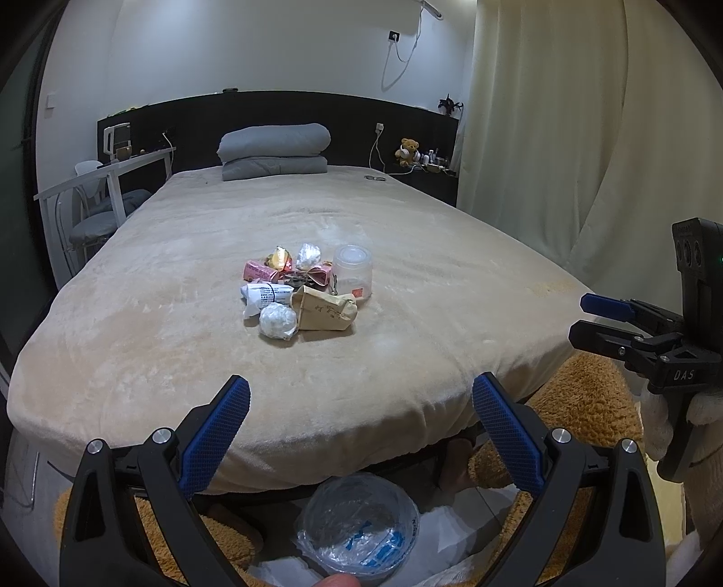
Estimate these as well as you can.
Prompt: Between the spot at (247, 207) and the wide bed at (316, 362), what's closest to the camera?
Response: Looks like the wide bed at (316, 362).

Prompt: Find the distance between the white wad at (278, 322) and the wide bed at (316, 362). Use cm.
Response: They're about 7.6 centimetres apart.

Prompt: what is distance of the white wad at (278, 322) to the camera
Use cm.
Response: It's about 37.2 centimetres away.

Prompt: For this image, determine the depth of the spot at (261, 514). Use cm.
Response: The spot at (261, 514) sits about 49.3 centimetres away.

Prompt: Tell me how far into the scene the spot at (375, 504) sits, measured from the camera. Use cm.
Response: That's 53.0 centimetres.

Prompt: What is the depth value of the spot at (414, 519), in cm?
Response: 42.9 centimetres, roughly.

